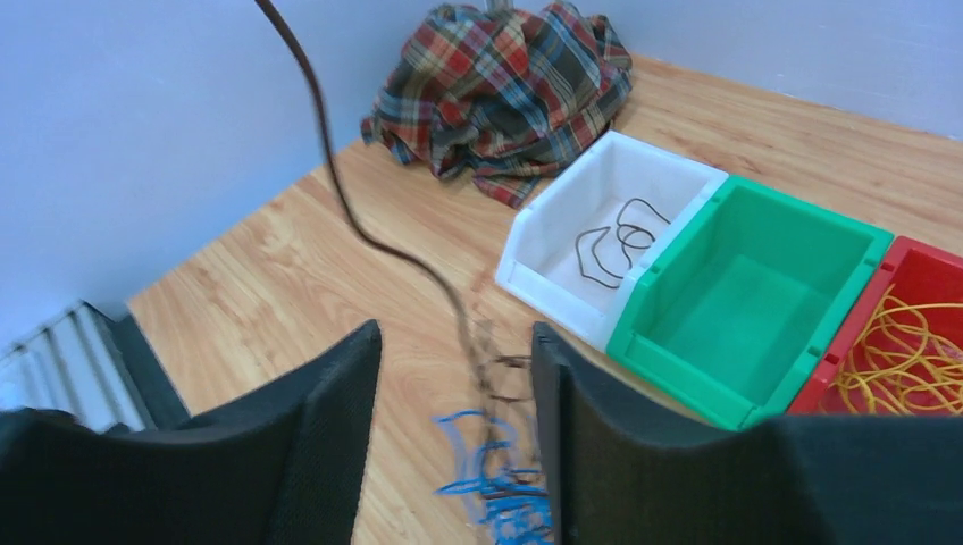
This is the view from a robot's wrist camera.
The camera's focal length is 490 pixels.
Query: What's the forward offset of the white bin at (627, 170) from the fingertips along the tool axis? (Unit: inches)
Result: 11.9 inches.
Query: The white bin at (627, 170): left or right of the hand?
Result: It's right for the white bin at (627, 170).
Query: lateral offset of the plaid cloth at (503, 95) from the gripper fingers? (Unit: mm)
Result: Roughly 34 millimetres to the right for the plaid cloth at (503, 95).
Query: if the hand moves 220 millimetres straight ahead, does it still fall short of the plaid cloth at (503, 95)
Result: yes
